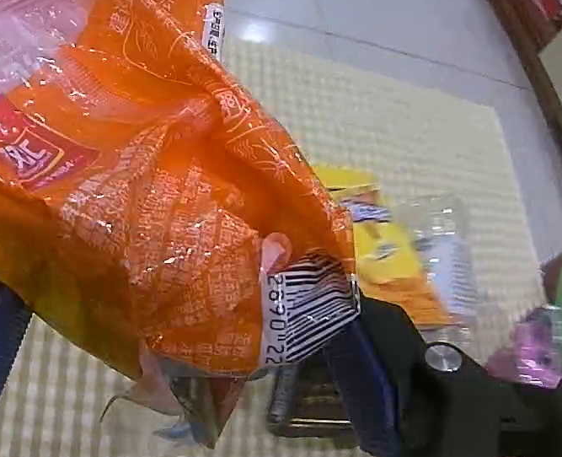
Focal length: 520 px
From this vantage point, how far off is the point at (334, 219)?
About 89 mm.
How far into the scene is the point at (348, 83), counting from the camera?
About 441 mm.
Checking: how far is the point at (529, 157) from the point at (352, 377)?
About 1429 mm.
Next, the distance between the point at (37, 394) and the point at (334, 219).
About 220 mm.
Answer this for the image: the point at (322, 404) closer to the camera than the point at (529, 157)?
Yes.
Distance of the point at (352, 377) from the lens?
About 91 mm.
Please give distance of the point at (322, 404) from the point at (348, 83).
About 274 mm.
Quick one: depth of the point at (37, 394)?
About 240 mm.
